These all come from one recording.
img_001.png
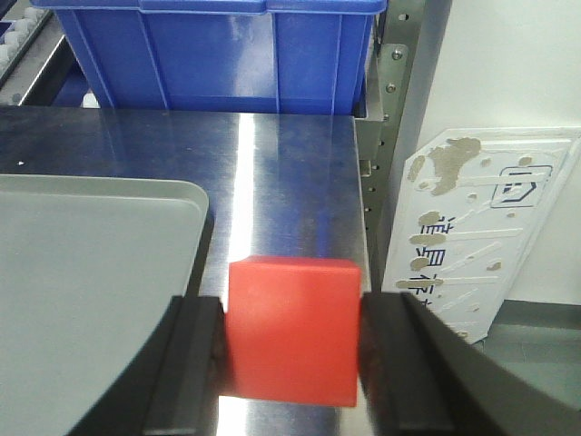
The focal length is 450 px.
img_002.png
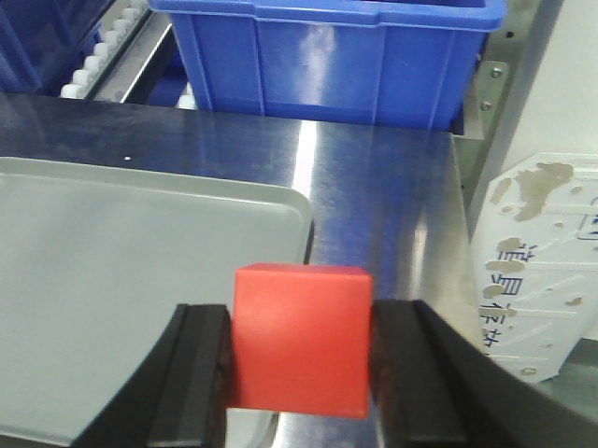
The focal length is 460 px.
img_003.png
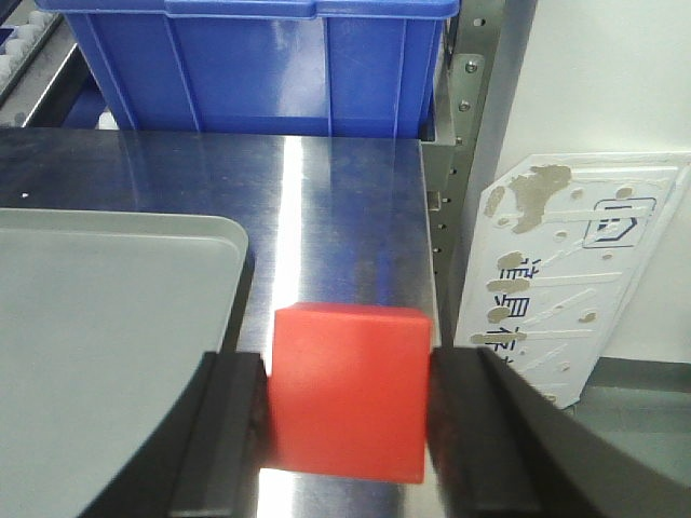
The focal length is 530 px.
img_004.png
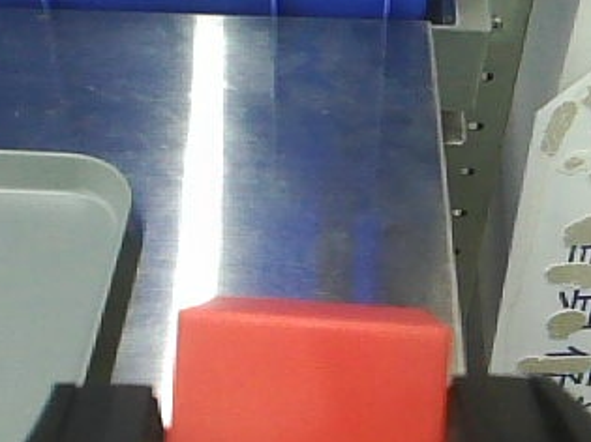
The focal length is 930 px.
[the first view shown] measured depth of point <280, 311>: 0.109 m
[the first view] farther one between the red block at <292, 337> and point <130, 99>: Point <130, 99>
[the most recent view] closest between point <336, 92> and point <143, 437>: Point <143, 437>
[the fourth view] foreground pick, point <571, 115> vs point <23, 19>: Point <23, 19>
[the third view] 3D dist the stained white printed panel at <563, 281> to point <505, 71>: 0.400 m
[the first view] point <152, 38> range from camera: 0.487 m
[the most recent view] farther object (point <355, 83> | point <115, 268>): Point <355, 83>
